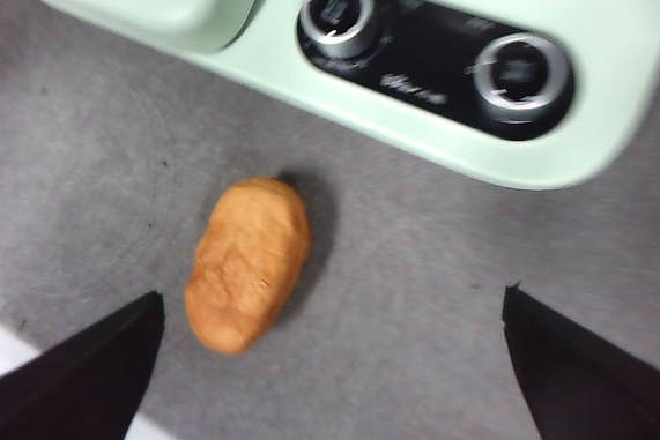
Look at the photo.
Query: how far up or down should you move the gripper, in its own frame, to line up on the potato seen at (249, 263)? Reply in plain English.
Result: The gripper should go 6.2 cm down.
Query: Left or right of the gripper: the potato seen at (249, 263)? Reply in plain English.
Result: Left.
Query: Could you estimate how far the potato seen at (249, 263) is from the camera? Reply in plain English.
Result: The depth is 26.4 cm.
